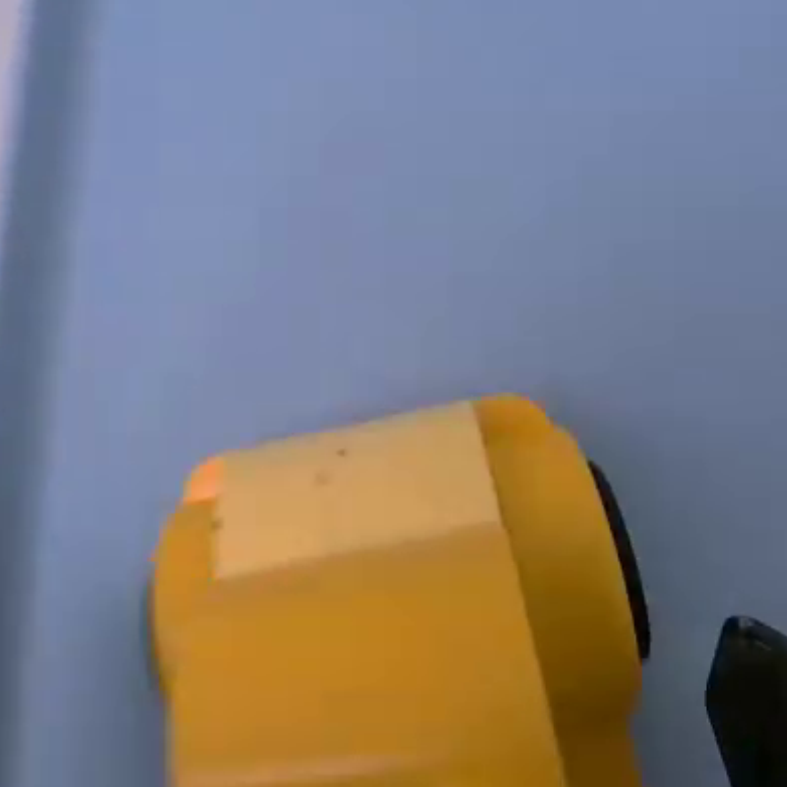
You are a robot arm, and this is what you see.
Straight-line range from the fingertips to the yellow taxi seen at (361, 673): 2 centimetres.
